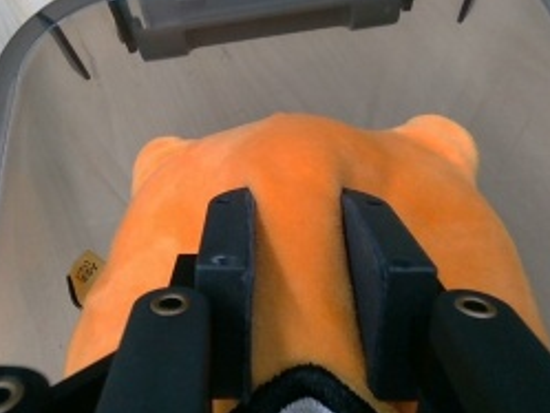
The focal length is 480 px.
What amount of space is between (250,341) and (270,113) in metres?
0.22

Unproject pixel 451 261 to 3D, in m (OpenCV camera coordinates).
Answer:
(0.033, 0.010, 0.091)

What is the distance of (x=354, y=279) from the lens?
8.4cm

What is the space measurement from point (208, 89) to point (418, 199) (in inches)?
8.28

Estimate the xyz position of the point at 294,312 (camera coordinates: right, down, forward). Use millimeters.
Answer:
(3, 17, 77)

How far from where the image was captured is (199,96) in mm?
286

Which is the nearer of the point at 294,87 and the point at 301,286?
the point at 301,286

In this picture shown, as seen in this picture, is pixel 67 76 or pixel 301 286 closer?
pixel 301 286

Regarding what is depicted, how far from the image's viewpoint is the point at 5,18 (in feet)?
1.06

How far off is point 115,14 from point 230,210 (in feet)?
0.32

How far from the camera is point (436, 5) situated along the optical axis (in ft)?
0.52

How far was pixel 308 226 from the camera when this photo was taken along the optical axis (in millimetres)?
88

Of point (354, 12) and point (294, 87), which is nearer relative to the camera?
point (354, 12)

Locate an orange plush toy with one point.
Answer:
[310,160]

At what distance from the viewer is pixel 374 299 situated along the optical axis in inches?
2.93

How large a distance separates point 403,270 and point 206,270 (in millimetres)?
28

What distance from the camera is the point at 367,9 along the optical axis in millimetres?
162

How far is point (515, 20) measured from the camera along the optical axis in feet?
0.48
